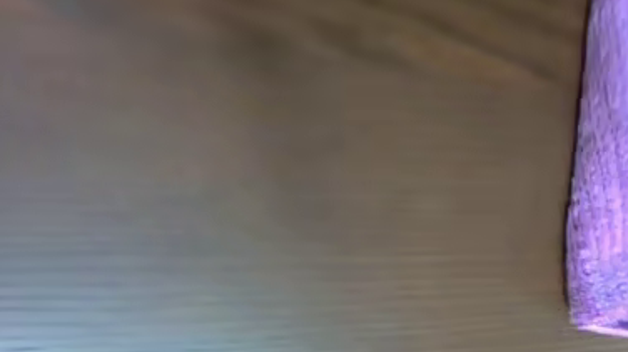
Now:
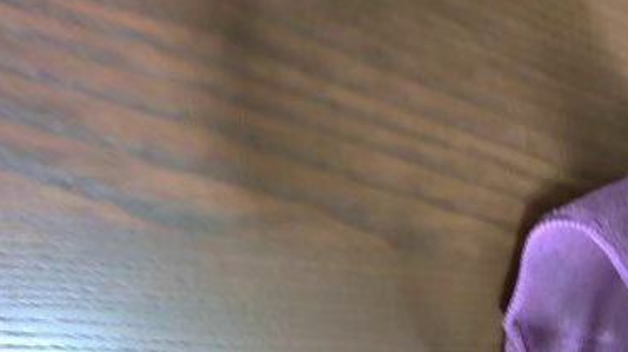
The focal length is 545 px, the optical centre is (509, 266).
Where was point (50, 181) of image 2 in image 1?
out of view
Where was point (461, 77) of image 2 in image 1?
out of view
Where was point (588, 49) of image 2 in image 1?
out of view
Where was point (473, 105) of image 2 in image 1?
out of view
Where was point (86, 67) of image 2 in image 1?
out of view
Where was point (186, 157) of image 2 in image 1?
out of view
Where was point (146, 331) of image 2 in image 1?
out of view
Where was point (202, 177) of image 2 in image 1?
out of view
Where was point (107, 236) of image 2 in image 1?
out of view
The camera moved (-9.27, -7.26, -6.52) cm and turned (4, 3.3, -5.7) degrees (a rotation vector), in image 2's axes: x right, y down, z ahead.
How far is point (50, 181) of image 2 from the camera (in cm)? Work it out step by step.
Same point in image 1: out of view, so can't triangulate
Estimated depth ≈ 17.3 cm
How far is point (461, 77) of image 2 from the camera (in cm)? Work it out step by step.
Same point in image 1: out of view, so can't triangulate
Estimated depth ≈ 23.6 cm
